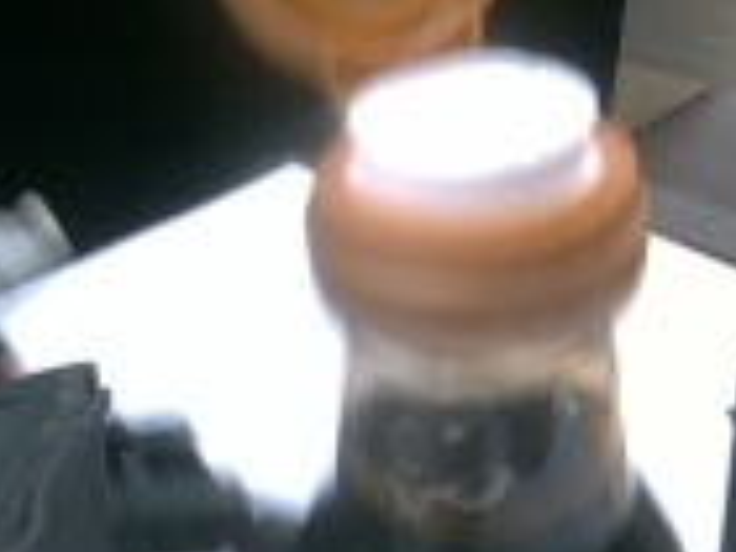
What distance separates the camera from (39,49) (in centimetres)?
104.6

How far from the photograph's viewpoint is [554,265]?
0.437 feet

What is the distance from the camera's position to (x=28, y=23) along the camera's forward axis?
3.371 ft

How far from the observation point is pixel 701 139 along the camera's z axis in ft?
6.902

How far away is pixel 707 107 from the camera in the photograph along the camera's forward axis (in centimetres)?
220.3

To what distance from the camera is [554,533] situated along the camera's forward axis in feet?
0.482

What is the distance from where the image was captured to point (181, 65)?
115.8 centimetres

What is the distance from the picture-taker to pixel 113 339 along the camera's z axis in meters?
0.526

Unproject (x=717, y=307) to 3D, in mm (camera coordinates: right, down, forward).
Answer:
(162, 16, 539)

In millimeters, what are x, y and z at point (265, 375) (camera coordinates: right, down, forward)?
(-44, 44, 490)

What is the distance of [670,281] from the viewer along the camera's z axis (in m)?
0.559
